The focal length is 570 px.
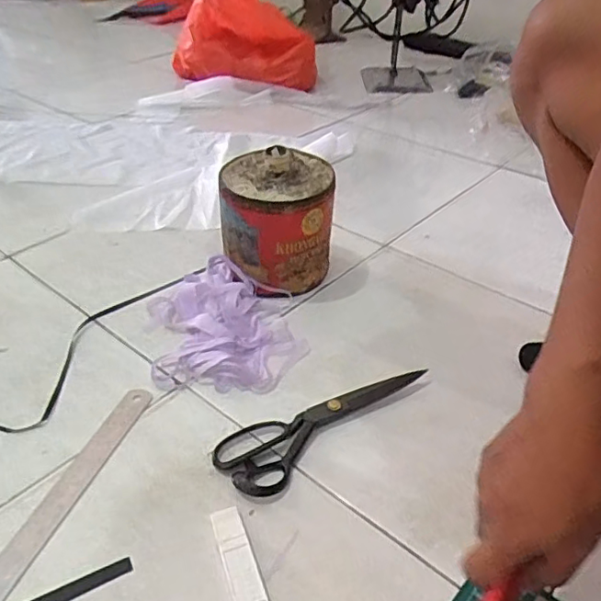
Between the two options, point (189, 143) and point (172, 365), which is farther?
point (189, 143)

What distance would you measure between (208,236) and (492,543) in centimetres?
64.8

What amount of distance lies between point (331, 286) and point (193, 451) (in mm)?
318

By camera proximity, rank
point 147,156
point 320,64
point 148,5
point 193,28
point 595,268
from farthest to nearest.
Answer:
point 148,5 → point 320,64 → point 193,28 → point 147,156 → point 595,268

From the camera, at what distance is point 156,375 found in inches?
25.18

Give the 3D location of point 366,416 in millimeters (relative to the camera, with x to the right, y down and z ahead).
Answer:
(69, 122, 596)

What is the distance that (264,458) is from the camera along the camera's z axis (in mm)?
547

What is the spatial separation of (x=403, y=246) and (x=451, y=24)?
3.228ft

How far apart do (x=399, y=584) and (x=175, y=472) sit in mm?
224

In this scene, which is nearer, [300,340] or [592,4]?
[592,4]

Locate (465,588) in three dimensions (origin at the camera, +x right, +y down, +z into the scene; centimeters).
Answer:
(13.0, 22.8, 44.9)

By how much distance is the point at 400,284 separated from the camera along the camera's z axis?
80.4cm

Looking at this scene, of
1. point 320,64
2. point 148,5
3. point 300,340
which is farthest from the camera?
point 148,5

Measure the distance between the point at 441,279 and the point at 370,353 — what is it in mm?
194

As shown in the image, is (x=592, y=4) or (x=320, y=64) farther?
(x=320, y=64)

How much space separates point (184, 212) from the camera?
92.3cm

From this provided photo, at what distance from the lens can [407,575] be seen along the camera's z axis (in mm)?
464

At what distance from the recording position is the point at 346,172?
1.065 m

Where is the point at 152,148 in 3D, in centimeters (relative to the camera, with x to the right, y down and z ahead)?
(-31.6, -32.3, 120.8)

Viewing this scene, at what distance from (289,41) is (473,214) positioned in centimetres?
85.0

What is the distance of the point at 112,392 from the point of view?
622mm

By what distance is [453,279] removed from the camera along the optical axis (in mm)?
808

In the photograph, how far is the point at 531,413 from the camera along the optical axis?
1.179 ft
